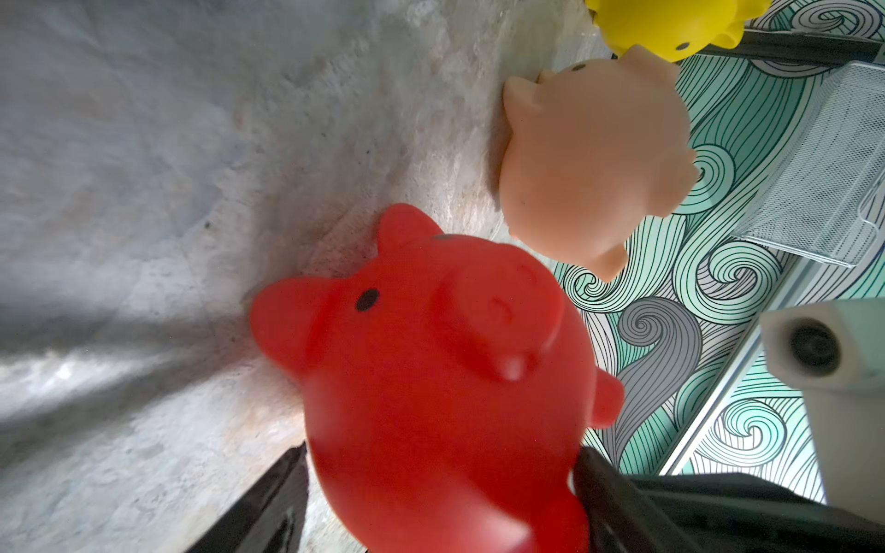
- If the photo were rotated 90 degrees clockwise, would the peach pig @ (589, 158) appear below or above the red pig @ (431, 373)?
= below
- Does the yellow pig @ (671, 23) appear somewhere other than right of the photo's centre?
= no
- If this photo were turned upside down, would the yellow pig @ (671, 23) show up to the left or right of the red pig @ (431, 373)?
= left
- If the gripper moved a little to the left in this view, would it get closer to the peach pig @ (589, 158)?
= no
